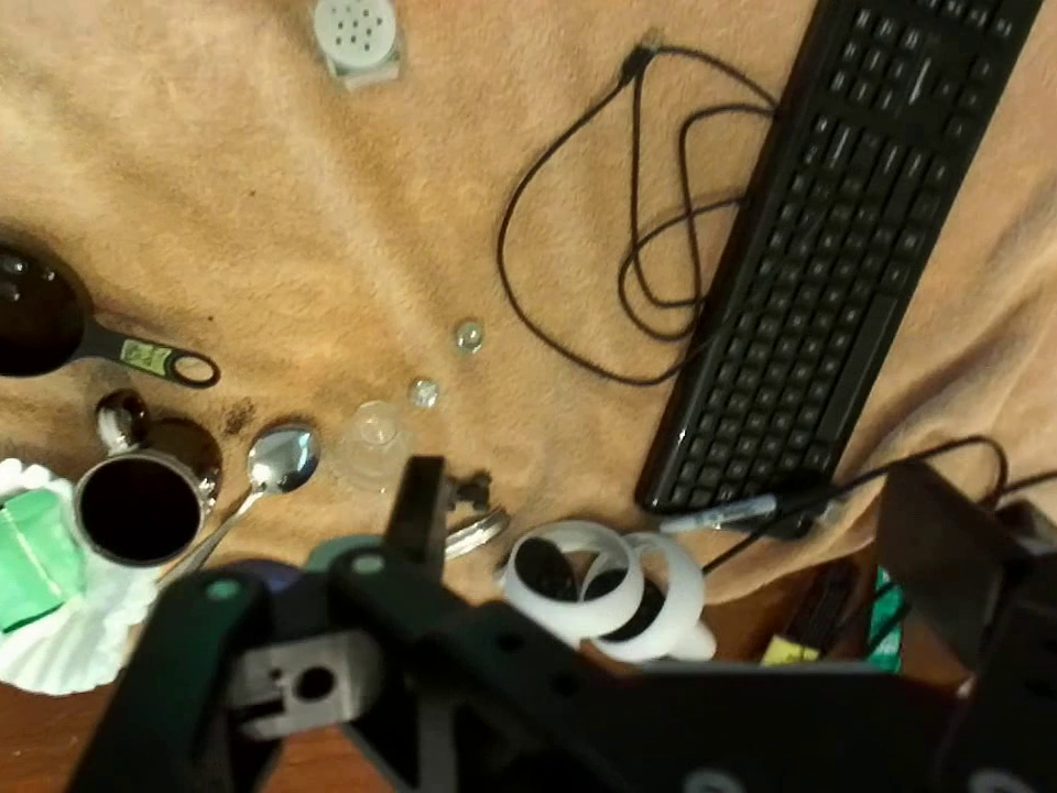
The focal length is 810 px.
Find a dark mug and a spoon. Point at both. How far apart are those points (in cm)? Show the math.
Dark mug: pixel (145, 493), depth ≈ 49.1 cm
Spoon: pixel (283, 455), depth ≈ 53.8 cm
Offset in the image plane ≈ 7.3 cm
Depth offset = 53.8 - 49.1 = 4.7 cm
Distance = sqrt(offset in the image plane^2 + depth offset^2) = sqrt(7.3^2 + 4.7^2) = 8.7 cm
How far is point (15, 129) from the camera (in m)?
0.484
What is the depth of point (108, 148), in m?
0.492
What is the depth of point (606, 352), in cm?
56.2
